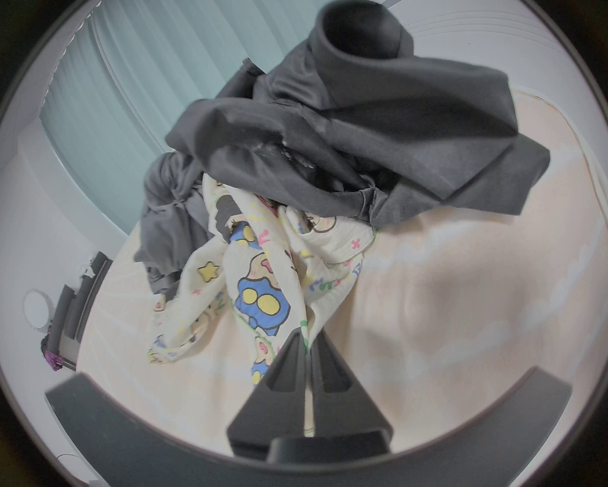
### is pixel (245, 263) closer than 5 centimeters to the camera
no

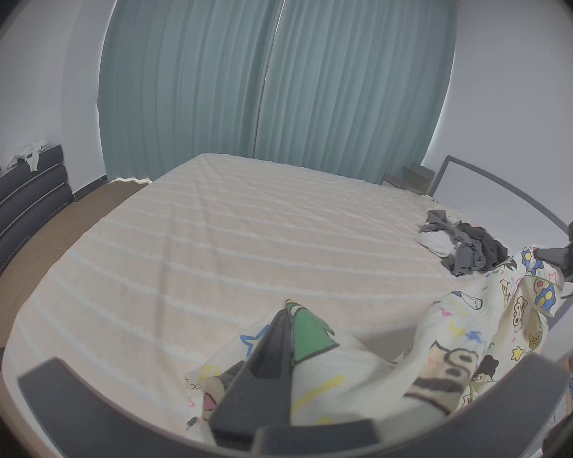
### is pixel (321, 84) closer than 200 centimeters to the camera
yes

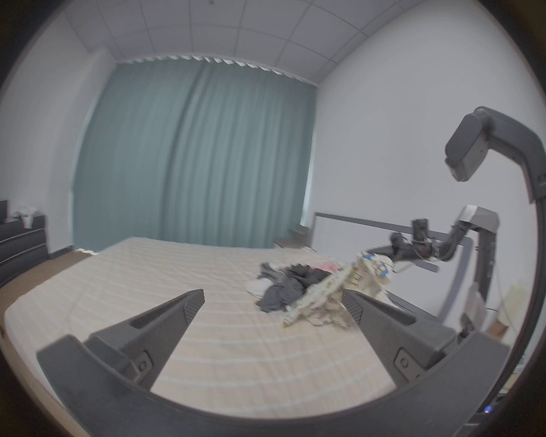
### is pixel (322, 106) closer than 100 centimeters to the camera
no

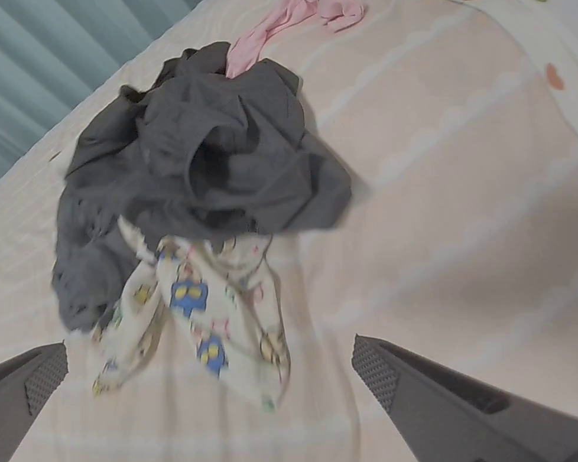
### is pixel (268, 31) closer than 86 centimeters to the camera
yes

